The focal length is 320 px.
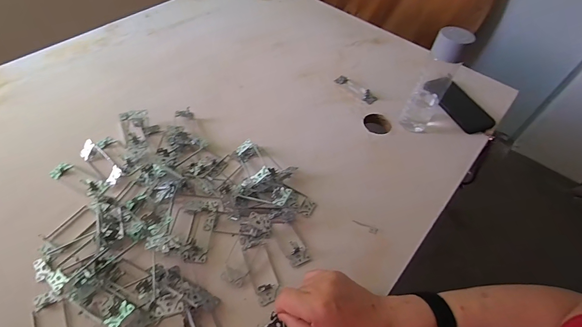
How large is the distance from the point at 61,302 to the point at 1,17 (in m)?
1.383

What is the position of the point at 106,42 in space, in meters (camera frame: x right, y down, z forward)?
(-0.438, -0.287, 0.752)

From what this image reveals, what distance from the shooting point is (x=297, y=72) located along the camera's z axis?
763 mm

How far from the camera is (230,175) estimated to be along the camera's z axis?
55.1cm

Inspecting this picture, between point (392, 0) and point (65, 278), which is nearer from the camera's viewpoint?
point (65, 278)

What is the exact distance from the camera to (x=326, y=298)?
1.135 ft

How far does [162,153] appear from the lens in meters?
0.560

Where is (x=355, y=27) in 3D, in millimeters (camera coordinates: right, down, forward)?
(172, -365, 871)

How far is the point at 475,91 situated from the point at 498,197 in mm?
949

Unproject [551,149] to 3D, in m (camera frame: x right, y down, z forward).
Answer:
(1.177, -0.061, 1.475)

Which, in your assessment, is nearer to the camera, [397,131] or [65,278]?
[65,278]

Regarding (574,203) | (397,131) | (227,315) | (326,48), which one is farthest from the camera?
(574,203)

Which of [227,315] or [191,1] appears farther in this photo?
[191,1]

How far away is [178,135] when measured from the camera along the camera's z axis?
1.905 ft

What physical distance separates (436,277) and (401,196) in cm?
65.4

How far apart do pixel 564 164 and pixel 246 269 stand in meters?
1.650

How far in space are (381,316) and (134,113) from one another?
0.544 meters

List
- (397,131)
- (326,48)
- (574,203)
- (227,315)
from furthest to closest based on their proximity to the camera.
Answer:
(574,203)
(326,48)
(397,131)
(227,315)

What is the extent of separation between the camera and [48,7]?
134.2cm

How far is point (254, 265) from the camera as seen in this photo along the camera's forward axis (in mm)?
468

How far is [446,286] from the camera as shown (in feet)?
3.646

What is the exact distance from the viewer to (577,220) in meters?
1.380

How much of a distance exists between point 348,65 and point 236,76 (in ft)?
0.867
